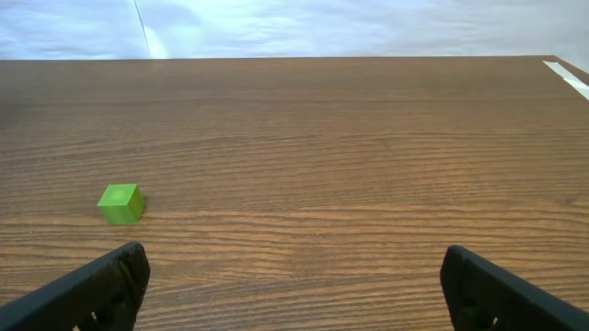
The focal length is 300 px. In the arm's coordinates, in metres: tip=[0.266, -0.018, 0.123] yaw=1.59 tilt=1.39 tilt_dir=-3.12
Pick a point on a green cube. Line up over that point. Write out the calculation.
Green cube: at (121, 203)
Where the gripper would land: below the picture
Error right in the picture ≈ -0.154 m
Error up in the picture ≈ 0.127 m
Picture right, in the arm's axes = (cos(yaw), sin(yaw)) = (cos(1.59), sin(1.59)) = (-0.019, 1.000)
Picture up, in the arm's axes = (-sin(yaw), cos(yaw)) = (-1.000, -0.019)
Move = error right × picture right + error up × picture up = -0.154 × (-0.019, 1.000) + 0.127 × (-1.000, -0.019) = (-0.124, -0.156) m
Target = tip + move = (0.266, -0.018) + (-0.124, -0.156) = (0.142, -0.174) m
Length of the move = √((-0.124)² + (-0.156)²) = 0.199 m
Lined up already (within 0.02 m)? 0.199 ≥ 0.02, so no
